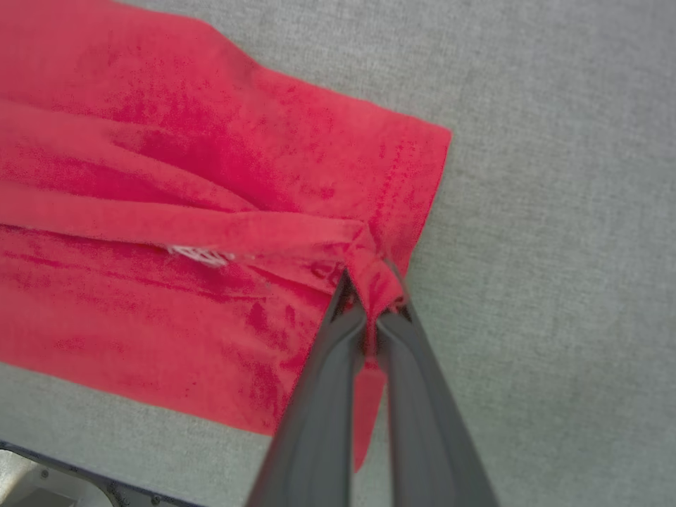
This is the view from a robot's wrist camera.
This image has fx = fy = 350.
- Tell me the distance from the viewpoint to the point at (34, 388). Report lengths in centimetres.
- 14.7 cm
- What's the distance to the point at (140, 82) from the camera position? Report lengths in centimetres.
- 13.1 cm
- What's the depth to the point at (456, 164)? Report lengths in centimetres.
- 13.2 cm
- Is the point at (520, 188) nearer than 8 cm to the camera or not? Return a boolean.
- false
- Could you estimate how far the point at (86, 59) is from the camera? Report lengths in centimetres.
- 13.3 cm
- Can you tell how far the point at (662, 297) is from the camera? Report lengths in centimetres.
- 12.7 cm
